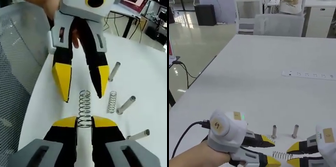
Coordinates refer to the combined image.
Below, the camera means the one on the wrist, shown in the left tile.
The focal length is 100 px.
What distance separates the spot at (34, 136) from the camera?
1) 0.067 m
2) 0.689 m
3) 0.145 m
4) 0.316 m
3
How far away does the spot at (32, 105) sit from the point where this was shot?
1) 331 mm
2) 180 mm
2
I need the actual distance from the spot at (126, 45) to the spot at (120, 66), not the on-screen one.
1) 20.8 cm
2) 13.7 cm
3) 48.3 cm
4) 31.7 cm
1
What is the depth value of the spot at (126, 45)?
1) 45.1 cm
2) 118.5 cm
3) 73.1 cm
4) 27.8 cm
1
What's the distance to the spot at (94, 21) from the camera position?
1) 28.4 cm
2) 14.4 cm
2
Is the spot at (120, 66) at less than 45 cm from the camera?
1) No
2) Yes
2
